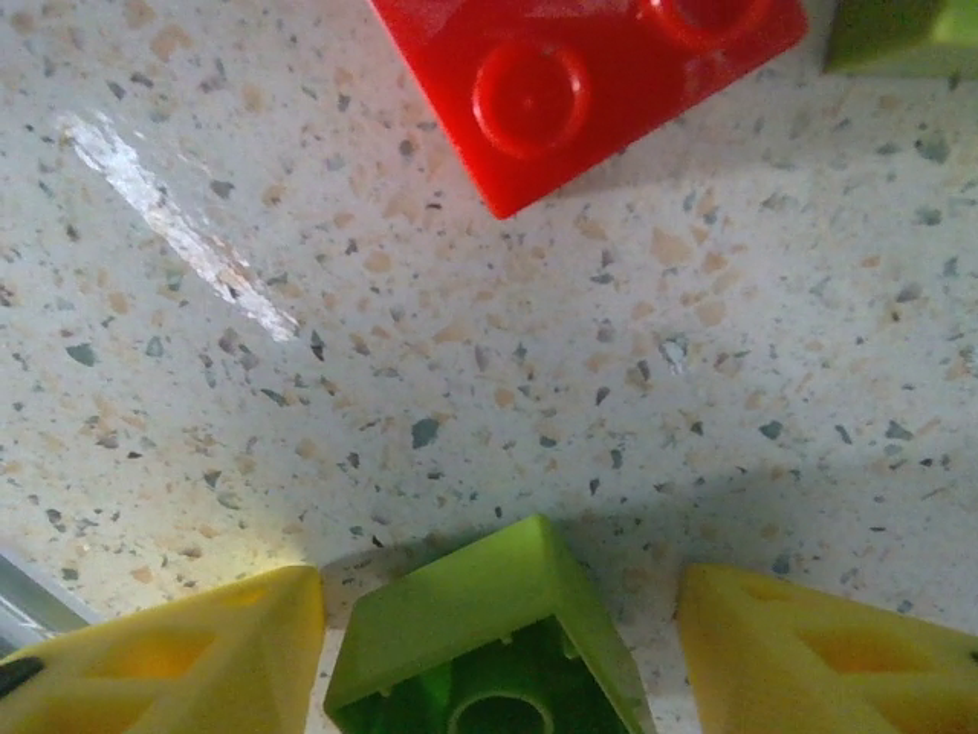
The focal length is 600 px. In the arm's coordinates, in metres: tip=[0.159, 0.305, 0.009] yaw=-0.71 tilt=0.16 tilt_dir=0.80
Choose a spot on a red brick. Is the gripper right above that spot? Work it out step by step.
Red brick: at (589, 78)
Where the gripper would land: (500, 595)
Offset right in the image ≈ 0.007 m
Offset up in the image ≈ 0.070 m
Image right, in the arm's axes = (cos(yaw), sin(yaw)) = (cos(-0.71), sin(-0.71)) = (0.758, -0.652)
Image up, in the arm's axes = (-sin(yaw), cos(yaw)) = (0.652, 0.758)
Move = offset right · image right + offset up · image up = 0.007 · (0.758, -0.652) + 0.070 · (0.652, 0.758) = (0.051, 0.048) m
Target = tip + move = (0.159, 0.305) + (0.051, 0.048) = (0.210, 0.353) m
Length of the move = √(0.051² + 0.048²) = 0.070 m
Lined up (within 0.02 m)? 0.070 ≥ 0.02, so no
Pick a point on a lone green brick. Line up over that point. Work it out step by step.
Lone green brick: at (474, 643)
Where the gripper would land: (500, 595)
Offset right in the image ≈ -0.004 m
Offset up in the image ≈ 0.010 m (as if seen from straight overhead; perspective puts the point's pixel below the landing spot)
Image right, in the arm's axes = (cos(yaw), sin(yaw)) = (cos(-0.71), sin(-0.71)) = (0.758, -0.652)
Image up, in the arm's axes = (-sin(yaw), cos(yaw)) = (0.652, 0.758)
Move = offset right · image right + offset up · image up = -0.004 · (0.758, -0.652) + 0.010 · (0.652, 0.758) = (0.003, 0.010) m
Target = tip + move = (0.159, 0.305) + (0.003, 0.010) = (0.162, 0.315) m
Length of the move = √(0.003² + 0.010²) = 0.010 m
Lined up before the move (within 0.02 m)? 0.010 < 0.02, so yes
